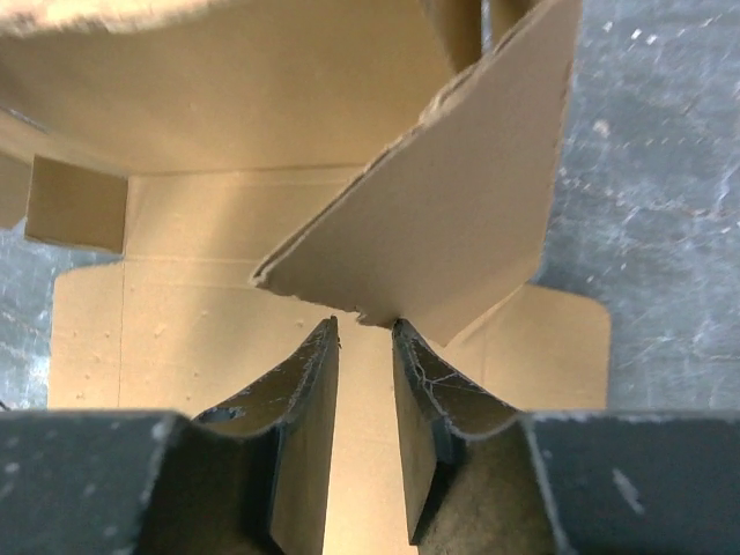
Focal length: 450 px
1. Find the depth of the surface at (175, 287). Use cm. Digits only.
30.2
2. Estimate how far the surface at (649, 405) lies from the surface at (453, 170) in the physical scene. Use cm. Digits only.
16.7
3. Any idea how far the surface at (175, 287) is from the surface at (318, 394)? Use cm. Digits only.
24.1
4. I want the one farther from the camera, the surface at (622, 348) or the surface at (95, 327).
surface at (95, 327)
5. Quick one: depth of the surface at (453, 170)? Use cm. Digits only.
11.9
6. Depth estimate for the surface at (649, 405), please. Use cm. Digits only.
21.0
